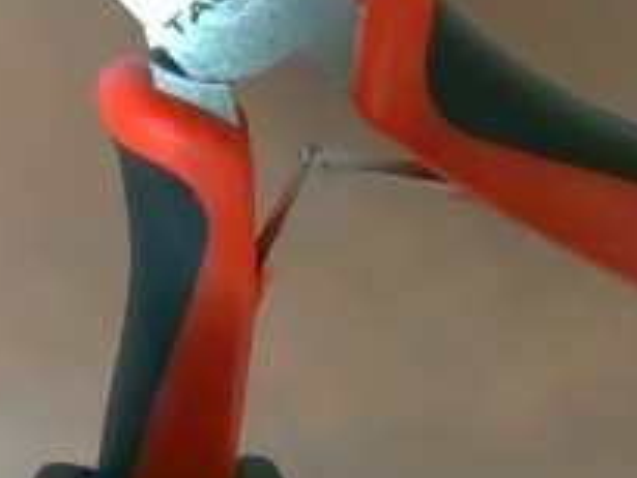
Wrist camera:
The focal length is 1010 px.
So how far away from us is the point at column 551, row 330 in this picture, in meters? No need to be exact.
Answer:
Roughly 0.29 meters.
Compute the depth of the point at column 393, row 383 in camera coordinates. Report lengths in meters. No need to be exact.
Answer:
Roughly 0.29 meters.
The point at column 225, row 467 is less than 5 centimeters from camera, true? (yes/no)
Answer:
No.
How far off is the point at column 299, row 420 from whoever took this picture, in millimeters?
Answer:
Roughly 283 millimeters.
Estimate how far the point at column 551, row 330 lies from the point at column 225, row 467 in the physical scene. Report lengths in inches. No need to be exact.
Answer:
Roughly 9 inches.
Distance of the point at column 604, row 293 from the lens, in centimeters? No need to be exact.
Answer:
Roughly 30 centimeters.
